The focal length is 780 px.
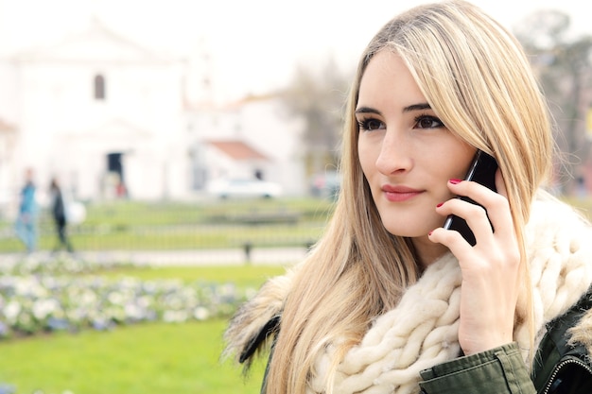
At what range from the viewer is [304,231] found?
1864cm

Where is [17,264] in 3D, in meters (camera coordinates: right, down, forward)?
(-4.27, 1.03, 11.91)

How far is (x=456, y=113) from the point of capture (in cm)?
156

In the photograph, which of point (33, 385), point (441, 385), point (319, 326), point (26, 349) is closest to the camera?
point (441, 385)

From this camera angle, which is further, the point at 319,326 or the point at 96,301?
the point at 96,301

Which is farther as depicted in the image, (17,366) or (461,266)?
(17,366)

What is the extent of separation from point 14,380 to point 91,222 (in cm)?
1706

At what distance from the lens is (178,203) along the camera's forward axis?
3061 cm

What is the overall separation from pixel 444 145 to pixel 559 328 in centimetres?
44

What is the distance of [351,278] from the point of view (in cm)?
187

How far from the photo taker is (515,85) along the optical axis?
1.62 m

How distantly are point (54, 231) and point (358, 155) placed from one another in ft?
51.7

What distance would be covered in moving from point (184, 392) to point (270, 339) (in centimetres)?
337

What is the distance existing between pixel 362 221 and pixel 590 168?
47522 millimetres

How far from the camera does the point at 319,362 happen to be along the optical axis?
1709 millimetres

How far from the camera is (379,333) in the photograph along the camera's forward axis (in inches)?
65.7

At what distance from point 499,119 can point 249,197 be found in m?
38.1

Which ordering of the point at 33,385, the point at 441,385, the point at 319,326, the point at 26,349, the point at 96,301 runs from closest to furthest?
the point at 441,385
the point at 319,326
the point at 33,385
the point at 26,349
the point at 96,301

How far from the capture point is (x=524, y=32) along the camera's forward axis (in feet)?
90.9

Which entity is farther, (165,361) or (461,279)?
(165,361)

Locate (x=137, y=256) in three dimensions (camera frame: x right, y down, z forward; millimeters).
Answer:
(-2945, 1108, 14445)

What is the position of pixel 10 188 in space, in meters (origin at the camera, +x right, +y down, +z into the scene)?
(-14.70, -0.44, 40.06)

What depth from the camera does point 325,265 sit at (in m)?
1.95
